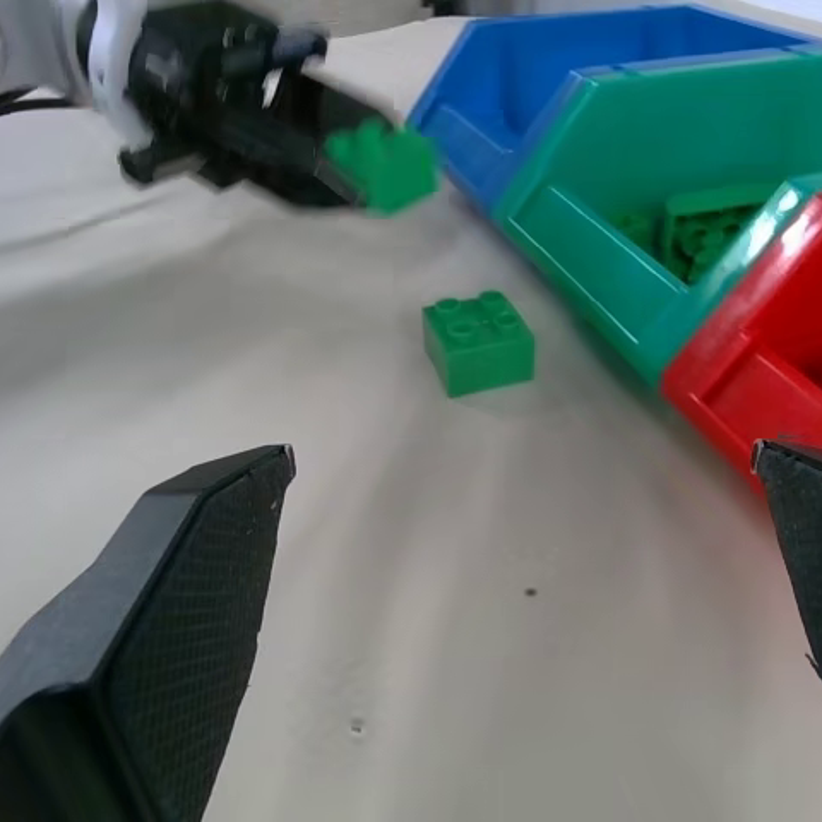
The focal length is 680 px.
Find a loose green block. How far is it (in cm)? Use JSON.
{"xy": [478, 343], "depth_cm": 23.2}
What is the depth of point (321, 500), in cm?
20.5
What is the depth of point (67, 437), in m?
0.228
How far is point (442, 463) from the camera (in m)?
0.217
